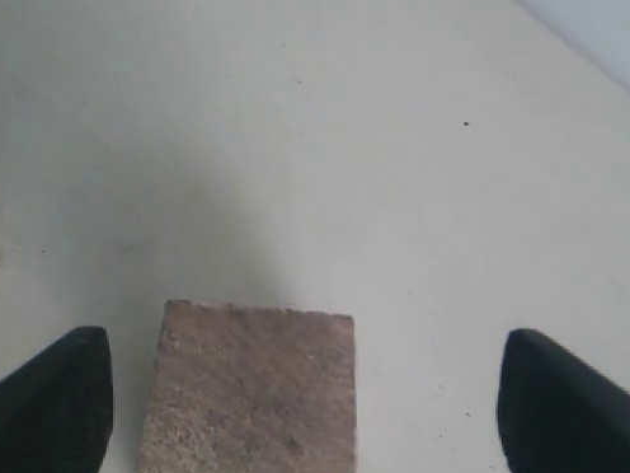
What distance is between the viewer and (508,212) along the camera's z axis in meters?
0.24

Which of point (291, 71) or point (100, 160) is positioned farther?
point (291, 71)

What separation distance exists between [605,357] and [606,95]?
119 millimetres

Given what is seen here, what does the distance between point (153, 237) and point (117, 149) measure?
3.9 cm

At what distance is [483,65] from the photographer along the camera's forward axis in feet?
0.90

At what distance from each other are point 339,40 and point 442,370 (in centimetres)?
14.5

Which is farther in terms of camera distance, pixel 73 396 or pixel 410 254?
pixel 410 254

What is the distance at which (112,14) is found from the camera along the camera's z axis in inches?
10.13

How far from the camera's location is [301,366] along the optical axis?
148 mm

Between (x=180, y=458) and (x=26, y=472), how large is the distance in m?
0.05

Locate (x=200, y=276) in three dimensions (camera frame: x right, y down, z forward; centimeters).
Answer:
(-3.9, 1.3, 21.1)

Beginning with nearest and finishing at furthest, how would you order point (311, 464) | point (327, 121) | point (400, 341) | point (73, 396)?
point (73, 396) < point (311, 464) < point (400, 341) < point (327, 121)

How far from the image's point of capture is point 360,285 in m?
0.22

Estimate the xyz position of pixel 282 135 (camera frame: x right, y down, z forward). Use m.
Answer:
(-0.013, -0.039, 0.242)

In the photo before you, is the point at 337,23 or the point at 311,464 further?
the point at 337,23

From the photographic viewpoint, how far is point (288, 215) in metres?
0.23

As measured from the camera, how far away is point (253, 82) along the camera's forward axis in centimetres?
25.1

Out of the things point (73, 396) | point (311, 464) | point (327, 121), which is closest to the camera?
point (73, 396)

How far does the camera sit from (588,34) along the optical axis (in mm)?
281

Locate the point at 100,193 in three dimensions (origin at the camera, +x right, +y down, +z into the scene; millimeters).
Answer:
(-76, -15, 220)

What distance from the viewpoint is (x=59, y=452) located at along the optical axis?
9.8 centimetres

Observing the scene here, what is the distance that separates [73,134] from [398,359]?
0.14m

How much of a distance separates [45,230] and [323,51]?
0.436 feet
